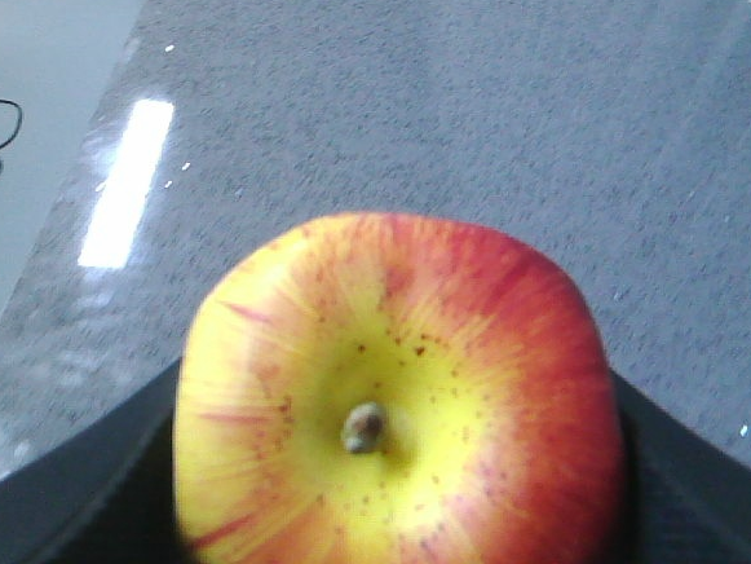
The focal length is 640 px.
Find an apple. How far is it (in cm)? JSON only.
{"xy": [394, 399], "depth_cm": 8.5}
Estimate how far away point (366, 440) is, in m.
0.083
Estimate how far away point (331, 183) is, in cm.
48.5
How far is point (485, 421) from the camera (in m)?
0.081
